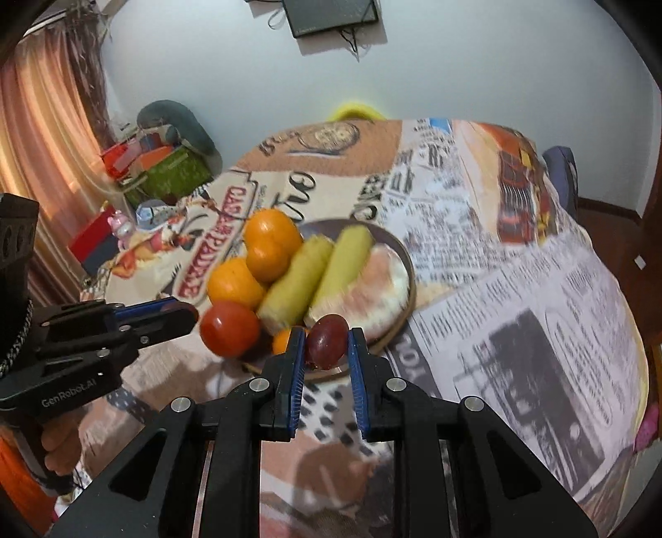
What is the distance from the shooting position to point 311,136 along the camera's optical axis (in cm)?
50.2

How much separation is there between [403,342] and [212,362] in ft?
0.571

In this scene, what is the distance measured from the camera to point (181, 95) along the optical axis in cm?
111.7

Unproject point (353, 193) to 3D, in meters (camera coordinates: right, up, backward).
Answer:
(0.035, 0.114, -0.378)

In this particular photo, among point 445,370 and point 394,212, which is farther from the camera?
point 394,212

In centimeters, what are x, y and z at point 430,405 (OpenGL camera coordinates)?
(3.1, -4.2, -6.7)

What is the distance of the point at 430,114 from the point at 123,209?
1855 mm

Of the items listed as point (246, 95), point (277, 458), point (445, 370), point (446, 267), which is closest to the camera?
point (277, 458)

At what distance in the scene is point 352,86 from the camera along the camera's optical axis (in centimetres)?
100.0

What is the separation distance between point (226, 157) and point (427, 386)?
1.665 m

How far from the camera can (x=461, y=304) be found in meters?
0.206

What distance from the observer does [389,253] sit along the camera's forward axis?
225 millimetres

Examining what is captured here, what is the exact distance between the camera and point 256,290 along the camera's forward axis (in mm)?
224

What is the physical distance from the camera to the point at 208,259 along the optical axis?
33.6 cm

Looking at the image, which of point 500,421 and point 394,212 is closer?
point 500,421

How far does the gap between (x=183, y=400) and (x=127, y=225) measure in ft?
3.281

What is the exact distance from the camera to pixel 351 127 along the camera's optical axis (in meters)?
0.512

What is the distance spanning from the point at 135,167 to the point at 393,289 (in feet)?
5.100

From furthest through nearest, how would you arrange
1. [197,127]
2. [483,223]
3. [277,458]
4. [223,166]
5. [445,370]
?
[223,166]
[197,127]
[483,223]
[445,370]
[277,458]

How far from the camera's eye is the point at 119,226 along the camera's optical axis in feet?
2.316

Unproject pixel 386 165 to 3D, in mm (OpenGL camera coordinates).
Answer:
(95, 175, -403)

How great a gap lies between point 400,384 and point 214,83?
5.330 feet

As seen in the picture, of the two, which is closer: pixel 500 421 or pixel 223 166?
pixel 500 421
